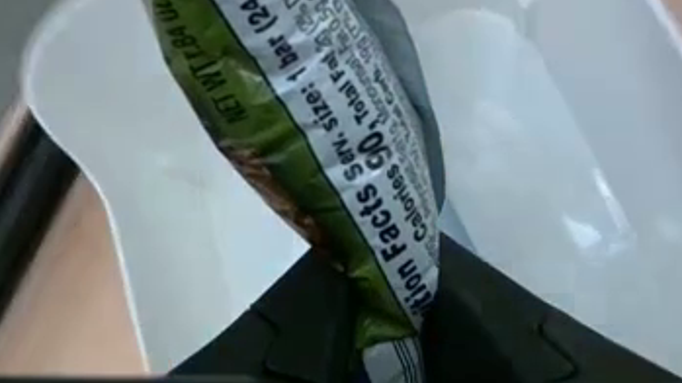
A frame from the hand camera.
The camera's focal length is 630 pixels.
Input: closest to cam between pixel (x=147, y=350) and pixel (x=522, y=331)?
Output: Pixel (x=522, y=331).
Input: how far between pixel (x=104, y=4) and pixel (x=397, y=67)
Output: 10.1 cm.
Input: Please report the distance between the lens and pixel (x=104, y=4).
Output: 15.8 cm.
